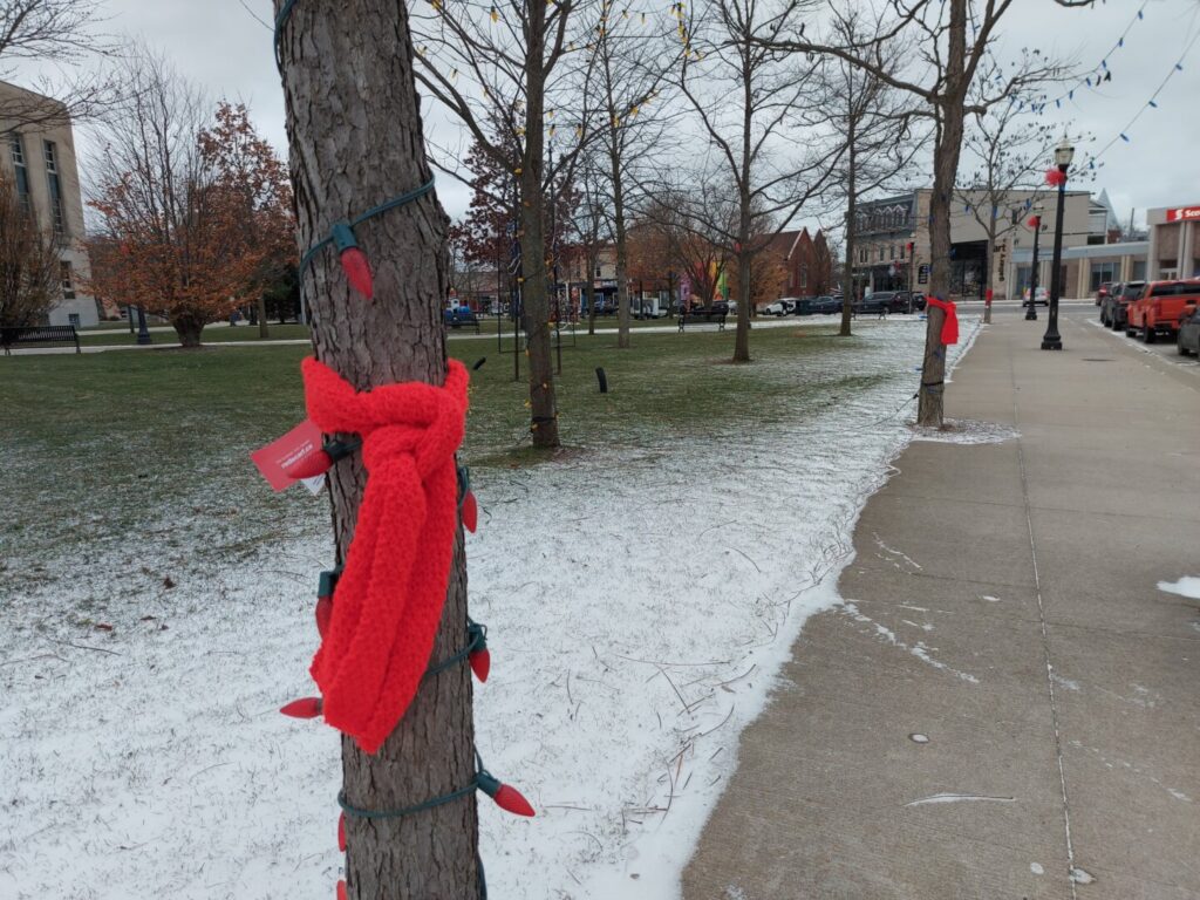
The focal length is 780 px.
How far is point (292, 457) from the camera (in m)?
1.43
